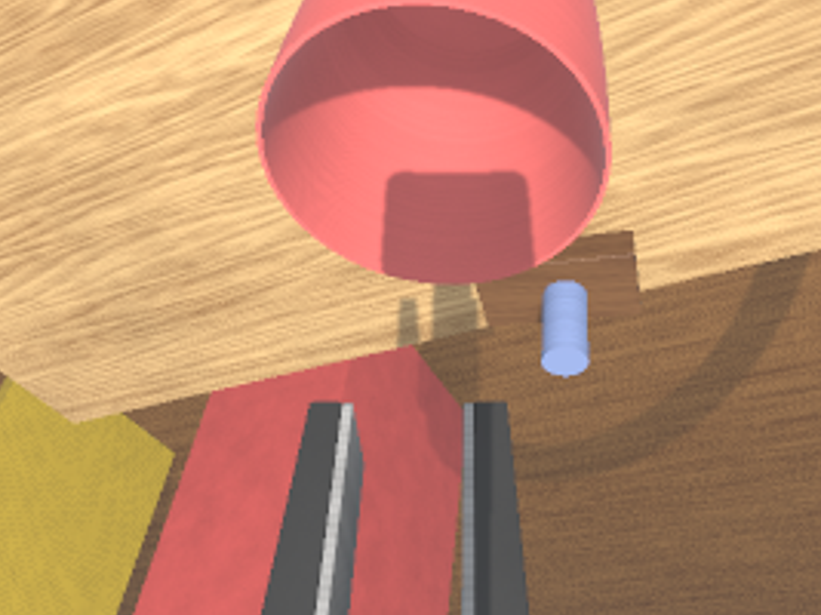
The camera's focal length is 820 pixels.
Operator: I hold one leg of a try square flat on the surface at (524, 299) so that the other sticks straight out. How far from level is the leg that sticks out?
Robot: Around 90°
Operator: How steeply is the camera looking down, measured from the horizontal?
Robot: Around 40°
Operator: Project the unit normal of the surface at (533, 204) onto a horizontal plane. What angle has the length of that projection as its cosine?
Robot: Around 1°
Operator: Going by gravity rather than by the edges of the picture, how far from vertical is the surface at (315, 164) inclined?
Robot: Around 1°
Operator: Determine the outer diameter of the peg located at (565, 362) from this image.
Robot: Around 0.7 in
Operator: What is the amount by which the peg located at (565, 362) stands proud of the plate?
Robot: Around 1.4 in
